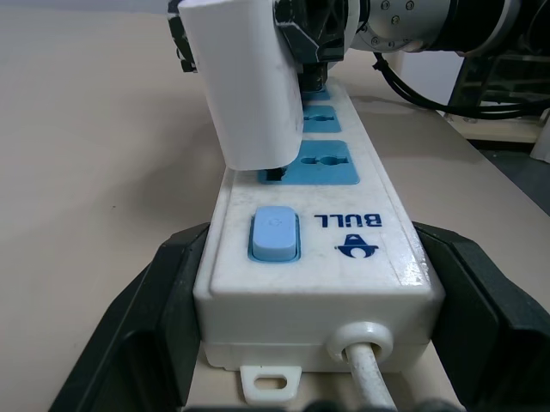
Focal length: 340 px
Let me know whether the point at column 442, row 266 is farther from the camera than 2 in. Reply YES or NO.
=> YES
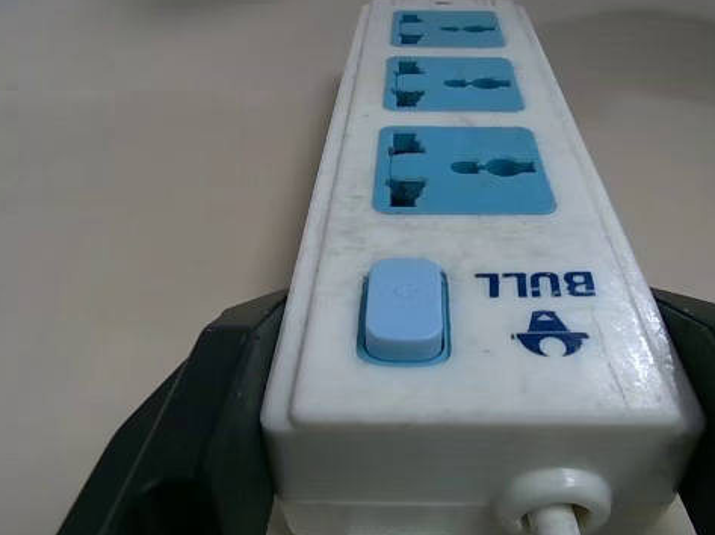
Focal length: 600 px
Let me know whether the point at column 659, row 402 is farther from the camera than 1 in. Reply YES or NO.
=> YES
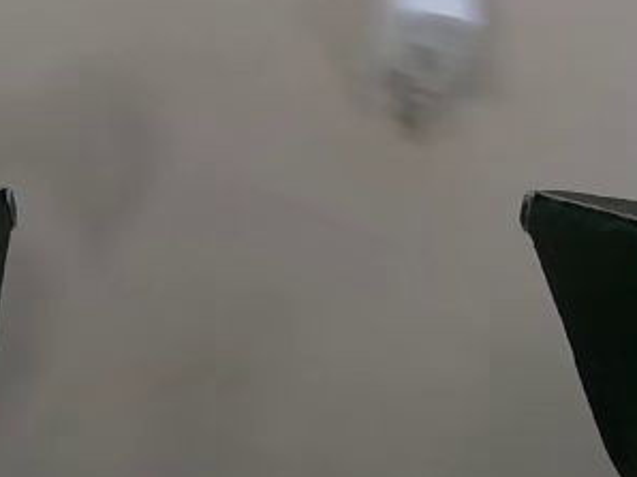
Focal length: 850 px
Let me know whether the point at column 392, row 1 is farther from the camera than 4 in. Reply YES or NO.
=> YES
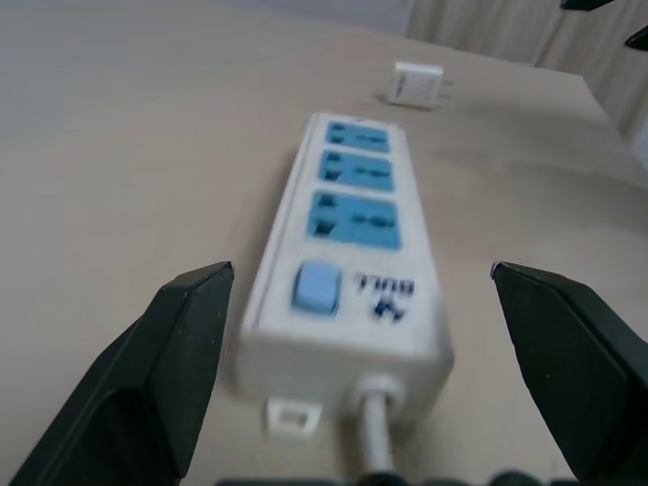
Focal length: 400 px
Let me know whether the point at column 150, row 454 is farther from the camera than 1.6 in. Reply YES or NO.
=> YES
